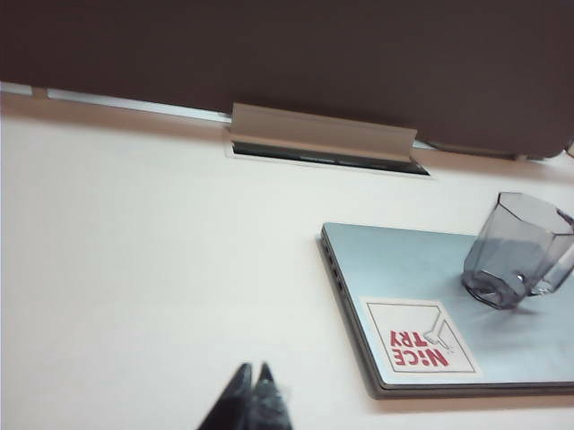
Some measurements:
Between the spot at <554, 393> and the spot at <429, 91>, the one that comes first in depth is the spot at <554, 393>.
The spot at <311, 376> sits 33.3 centimetres from the camera.
The segment joining the spot at <435, 89> and the spot at <75, 138> has a length of 63.8 centimetres.
